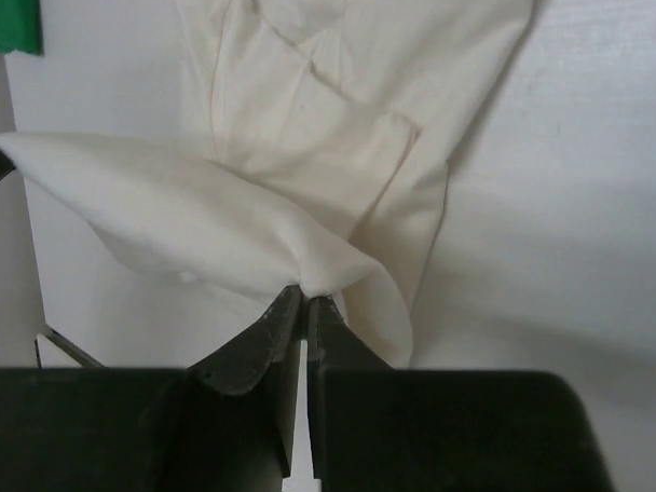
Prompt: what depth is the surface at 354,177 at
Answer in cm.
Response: Approximately 25.6cm.

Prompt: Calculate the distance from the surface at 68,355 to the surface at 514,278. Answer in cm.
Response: They're about 71.5cm apart.

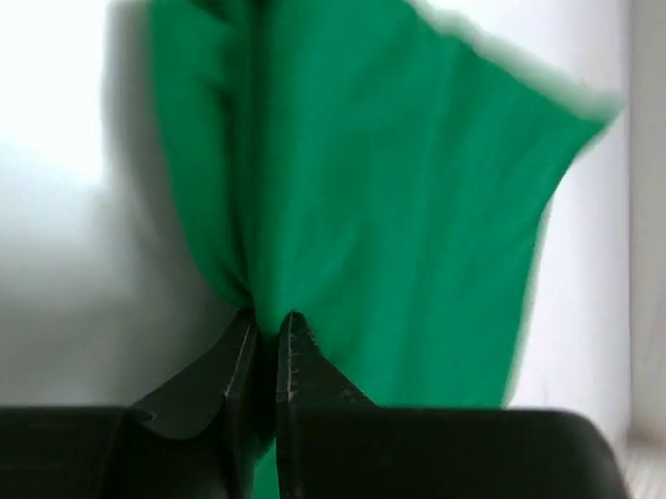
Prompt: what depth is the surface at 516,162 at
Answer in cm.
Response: Approximately 25.7cm.

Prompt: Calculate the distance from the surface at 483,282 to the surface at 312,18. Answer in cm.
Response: They're about 16.0cm apart.

